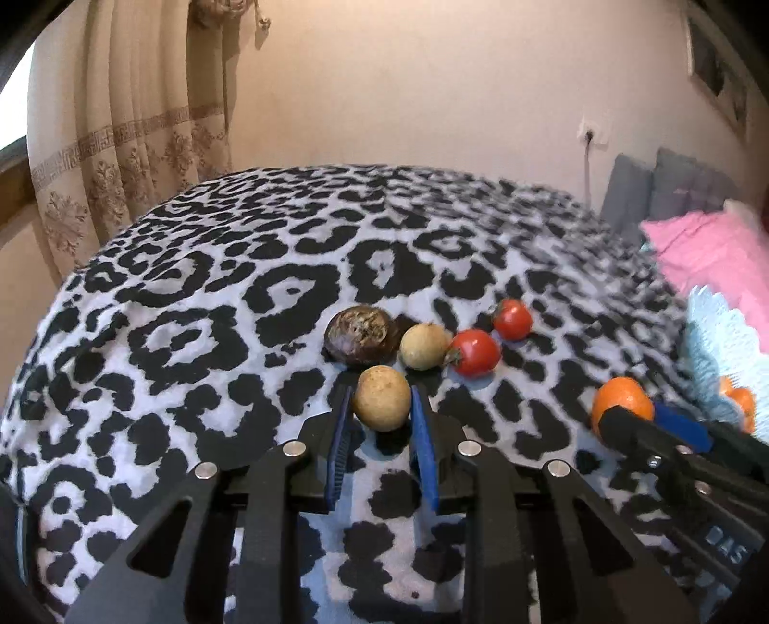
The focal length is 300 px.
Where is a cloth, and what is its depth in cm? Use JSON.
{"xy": [172, 354], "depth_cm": 15.4}
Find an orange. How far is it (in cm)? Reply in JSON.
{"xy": [620, 390], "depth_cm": 10.5}
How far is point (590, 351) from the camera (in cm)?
17.8
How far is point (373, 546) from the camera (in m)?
0.094
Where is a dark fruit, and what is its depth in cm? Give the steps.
Position in the image: (361, 336)
Edges: (325, 334), (398, 336)
Size in the image = √((398 − 325)² + (336 − 334)²) = 73 px
True size ≈ 4.0 cm
Distance from the camera = focal length × true size ÷ size in the image = 300 × 4.0 ÷ 73 = 16.4 cm
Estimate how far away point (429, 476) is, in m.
0.074
